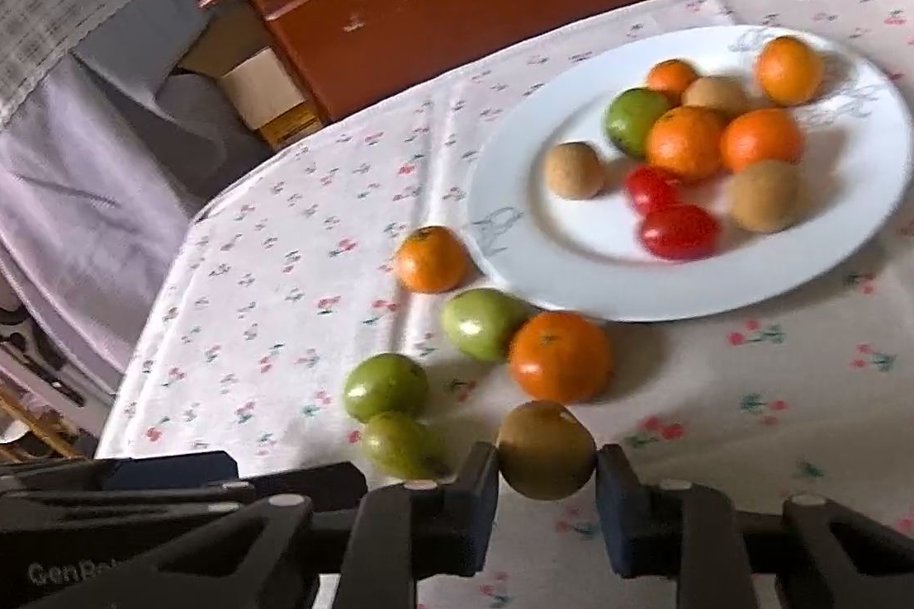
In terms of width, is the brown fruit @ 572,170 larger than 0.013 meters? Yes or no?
yes
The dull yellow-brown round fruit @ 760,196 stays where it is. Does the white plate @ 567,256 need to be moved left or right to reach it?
right
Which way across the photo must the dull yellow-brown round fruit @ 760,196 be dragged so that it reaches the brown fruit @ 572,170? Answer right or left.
left
